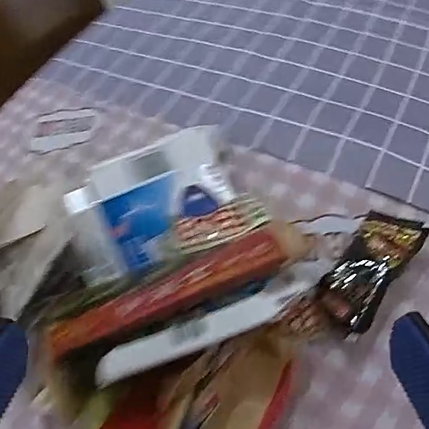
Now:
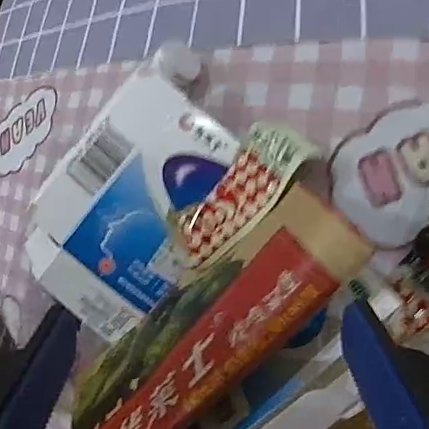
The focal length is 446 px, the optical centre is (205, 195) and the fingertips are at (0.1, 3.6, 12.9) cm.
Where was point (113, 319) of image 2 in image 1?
[106, 267]
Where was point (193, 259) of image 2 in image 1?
[182, 244]
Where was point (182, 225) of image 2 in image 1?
[178, 225]
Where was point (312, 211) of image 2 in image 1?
[276, 232]
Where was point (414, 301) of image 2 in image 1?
[310, 310]
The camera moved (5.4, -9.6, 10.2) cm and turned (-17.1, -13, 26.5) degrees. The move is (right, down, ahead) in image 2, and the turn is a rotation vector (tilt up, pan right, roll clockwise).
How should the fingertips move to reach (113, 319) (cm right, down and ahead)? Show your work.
Match in image 1: (106, 267)
Lens distortion: small
Without the rotation = (106, 267) rotated by (17.1, 13, -26.5) degrees = (218, 150)
Parallax in y = 150 - 319 = -169 px
Pixels from centre = 150 - 195 = -45 px
Depth = (focal length * move down - pixels from centre * move ahead) / parallax = (446 * (-9.6) - (-45) * 10.2) / (-169) = (-4281.6 - (-459)) / (-169) = -3822.6 / (-169) = 22.6 cm
Right of the camera ~ -4.9 cm
Down from the camera ~ 6.5 cm
From the fingertips = (right, down, depth) - fingertips = (-4.9, 6.5, 22.6) - (0.1, 3.6, 12.9) = (-5.0, 2.9, 9.7) cm
Would closing now pinch that exact spot? no
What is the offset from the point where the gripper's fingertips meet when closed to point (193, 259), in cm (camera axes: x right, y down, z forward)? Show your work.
Match in image 1: (182, 244)
Lens distortion: small
Without the rotation = (182, 244) rotated by (17.1, 13, -26.5) degrees = (275, 95)
Parallax in y = 95 - 259 = -164 px
Pixels from centre = 95 - 195 = -100 px
Depth = (focal length * move down - pixels from centre * move ahead) / parallax = (446 * (-9.6) - (-100) * 10.2) / (-164) = (-4281.6 - (-1020)) / (-164) = -3261.6 / (-164) = 19.9 cm
Right of the camera = (x - centre x) * depth / focal length = (193 - 205) * 19.9 / 446 = -0.5 cm
Down from the camera = (y - centre y) * depth / focal length = (259 - 195) * 19.9 / 446 = 2.9 cm
From the fingertips = (right, down, depth) - fingertips = (-0.5, 2.9, 19.9) - (0.1, 3.6, 12.9) = (-0.6, -0.7, 7.0) cm
Would closing now pinch that exact spot? no
